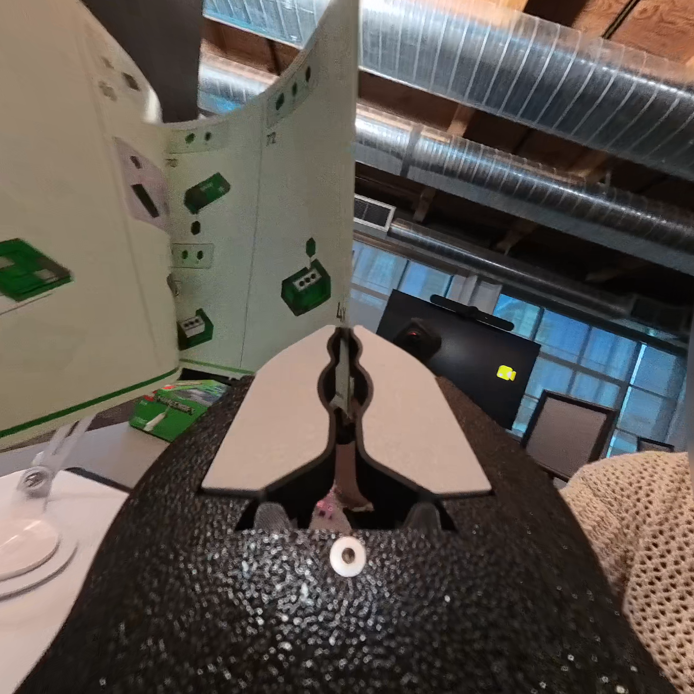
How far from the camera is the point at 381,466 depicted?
0.223ft

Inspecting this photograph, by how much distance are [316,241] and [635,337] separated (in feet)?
19.86

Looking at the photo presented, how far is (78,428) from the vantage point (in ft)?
0.92

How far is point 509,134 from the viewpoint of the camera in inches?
110.31

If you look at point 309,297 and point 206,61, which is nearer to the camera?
point 309,297

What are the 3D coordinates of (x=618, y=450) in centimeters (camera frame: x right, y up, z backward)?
(394.0, -151.3, -436.2)

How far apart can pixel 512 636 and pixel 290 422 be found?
2.25 inches

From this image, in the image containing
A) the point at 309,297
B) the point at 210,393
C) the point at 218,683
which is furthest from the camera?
the point at 210,393

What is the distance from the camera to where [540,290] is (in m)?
3.87

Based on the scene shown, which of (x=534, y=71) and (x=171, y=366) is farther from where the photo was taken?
(x=534, y=71)

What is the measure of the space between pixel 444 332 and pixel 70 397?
3228 mm

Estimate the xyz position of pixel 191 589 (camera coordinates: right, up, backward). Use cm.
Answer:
(-2.4, -3.7, -4.5)

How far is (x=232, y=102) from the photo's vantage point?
8.567 ft

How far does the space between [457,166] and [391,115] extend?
0.67 m

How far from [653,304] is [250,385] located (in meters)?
5.17

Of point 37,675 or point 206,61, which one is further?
point 206,61

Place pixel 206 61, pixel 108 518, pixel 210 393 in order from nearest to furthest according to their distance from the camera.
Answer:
1. pixel 108 518
2. pixel 210 393
3. pixel 206 61

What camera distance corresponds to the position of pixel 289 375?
9.6cm

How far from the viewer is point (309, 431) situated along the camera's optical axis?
0.08m

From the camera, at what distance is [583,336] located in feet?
15.15

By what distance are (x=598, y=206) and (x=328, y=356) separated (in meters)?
3.20

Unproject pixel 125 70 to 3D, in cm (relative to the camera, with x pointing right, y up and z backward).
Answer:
(-13.6, 16.8, -18.1)

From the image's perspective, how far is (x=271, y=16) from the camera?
1.88 meters
